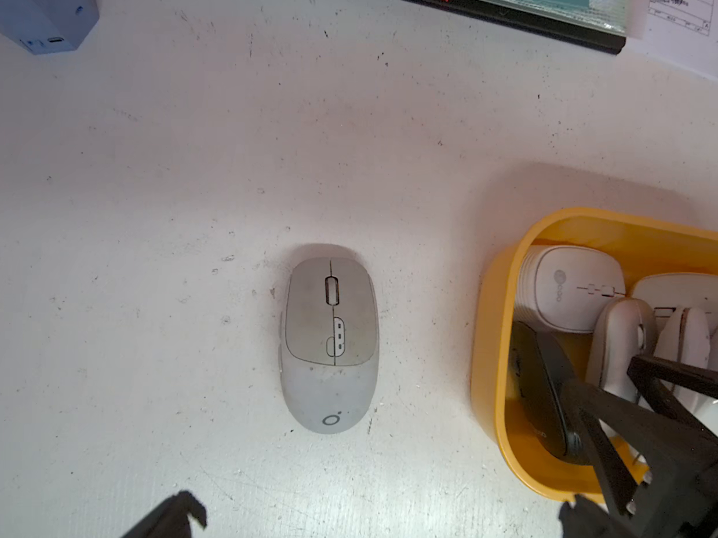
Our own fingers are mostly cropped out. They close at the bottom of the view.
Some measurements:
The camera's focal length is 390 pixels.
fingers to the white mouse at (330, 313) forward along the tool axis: 0.149 m
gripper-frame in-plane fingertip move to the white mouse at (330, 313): left: 0.029 m, down: 0.027 m
